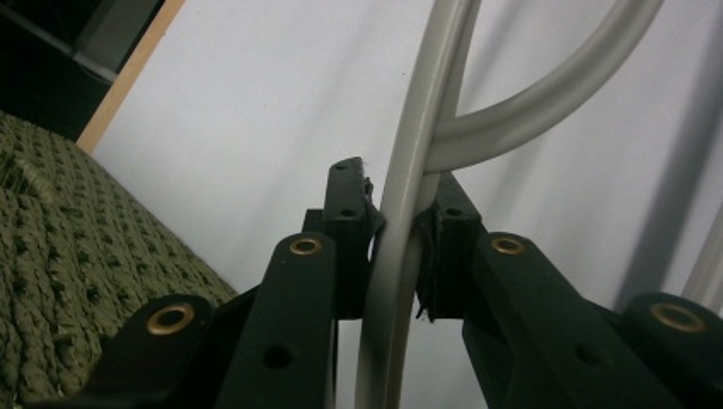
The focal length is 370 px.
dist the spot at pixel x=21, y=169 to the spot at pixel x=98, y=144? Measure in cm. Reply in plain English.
About 15.0 centimeters, straight-line.

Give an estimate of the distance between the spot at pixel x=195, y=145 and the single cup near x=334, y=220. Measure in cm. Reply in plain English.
I can't tell, because I don't see any single cup.

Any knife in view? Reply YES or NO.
NO

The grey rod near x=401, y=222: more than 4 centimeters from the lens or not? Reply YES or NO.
YES

